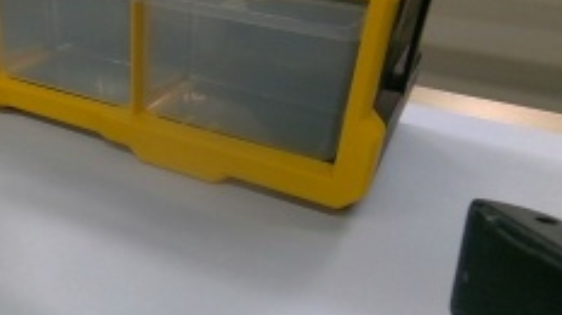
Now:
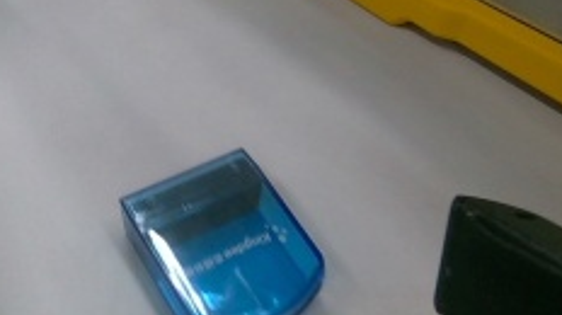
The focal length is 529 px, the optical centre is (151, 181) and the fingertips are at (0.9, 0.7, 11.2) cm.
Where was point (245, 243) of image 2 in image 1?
out of view
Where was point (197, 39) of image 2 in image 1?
out of view
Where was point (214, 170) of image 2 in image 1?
out of view
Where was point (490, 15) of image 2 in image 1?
[24, 86]
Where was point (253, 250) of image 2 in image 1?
out of view
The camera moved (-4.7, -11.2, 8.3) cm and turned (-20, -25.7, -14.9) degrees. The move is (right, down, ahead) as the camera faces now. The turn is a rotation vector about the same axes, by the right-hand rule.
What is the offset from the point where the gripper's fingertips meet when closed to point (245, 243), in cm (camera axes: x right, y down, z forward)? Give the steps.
In image 1: out of view, so can't triangulate
Depth by eye ≈ 17.1 cm
Right of the camera = (x - centre x) × depth / focal length = (245 - 151) × 17.1 / 529 = 3.0 cm
Down from the camera = (y - centre y) × depth / focal length = (243 - 181) × 17.1 / 529 = 2.0 cm
From the fingertips = (right, down, depth) - fingertips = (3.0, 2.0, 17.1) - (0.9, 0.7, 11.2) = (2.1, 1.3, 5.9) cm
Between the fingers? no
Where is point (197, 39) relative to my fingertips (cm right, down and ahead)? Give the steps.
In image 1: out of view, so can't triangulate
Depth by eye ≈ 26.9 cm
Right of the camera = (x - centre x) × depth / focal length = (197 - 151) × 26.9 / 529 = 2.3 cm
Down from the camera = (y - centre y) × depth / focal length = (39 - 181) × 26.9 / 529 = -7.2 cm
From the fingertips = (right, down, depth) - fingertips = (2.3, -7.2, 26.9) - (0.9, 0.7, 11.2) = (1.4, -7.9, 15.7) cm
Between the fingers? no
